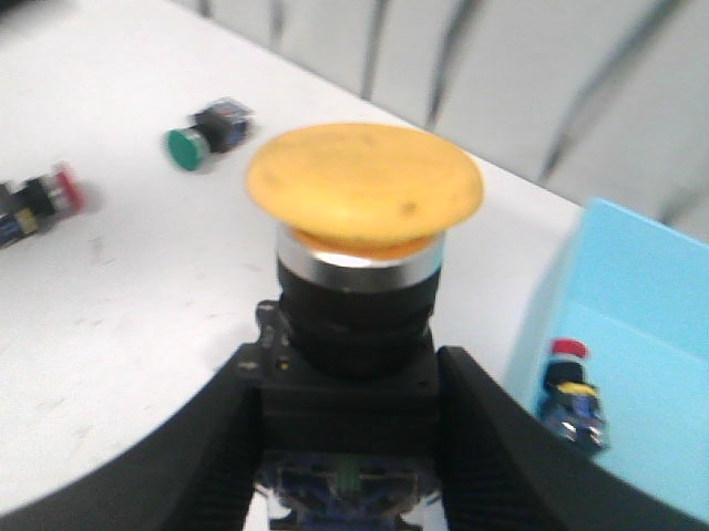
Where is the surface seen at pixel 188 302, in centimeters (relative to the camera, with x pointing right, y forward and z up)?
(-11.9, 40.1, -3.7)

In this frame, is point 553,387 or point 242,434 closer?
point 242,434

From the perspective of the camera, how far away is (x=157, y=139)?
0.498 meters

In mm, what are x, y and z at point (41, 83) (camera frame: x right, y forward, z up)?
(-287, 511, 157)

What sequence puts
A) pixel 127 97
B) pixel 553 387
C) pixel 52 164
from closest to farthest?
pixel 553 387 < pixel 52 164 < pixel 127 97

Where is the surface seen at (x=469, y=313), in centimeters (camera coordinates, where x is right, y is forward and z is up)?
(9.6, 44.5, -5.0)

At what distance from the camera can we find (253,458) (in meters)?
0.101

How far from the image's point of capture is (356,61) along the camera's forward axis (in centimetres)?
56.7

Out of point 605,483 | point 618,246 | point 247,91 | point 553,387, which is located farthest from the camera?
point 247,91

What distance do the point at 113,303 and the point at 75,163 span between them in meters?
0.148

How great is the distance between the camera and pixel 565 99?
474mm

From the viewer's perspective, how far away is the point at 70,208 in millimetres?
430

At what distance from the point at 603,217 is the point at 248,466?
369 mm

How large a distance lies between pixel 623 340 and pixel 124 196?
42.3 cm

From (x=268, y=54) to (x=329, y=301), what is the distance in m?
0.584

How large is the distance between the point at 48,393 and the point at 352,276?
1.080 ft

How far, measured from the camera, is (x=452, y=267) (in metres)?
0.472

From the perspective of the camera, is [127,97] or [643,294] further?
[127,97]

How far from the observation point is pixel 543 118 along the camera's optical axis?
1.630 ft

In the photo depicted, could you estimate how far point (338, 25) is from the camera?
547 millimetres

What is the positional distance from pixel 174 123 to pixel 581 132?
37.4 centimetres

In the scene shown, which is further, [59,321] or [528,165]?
[528,165]

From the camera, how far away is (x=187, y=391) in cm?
36.0
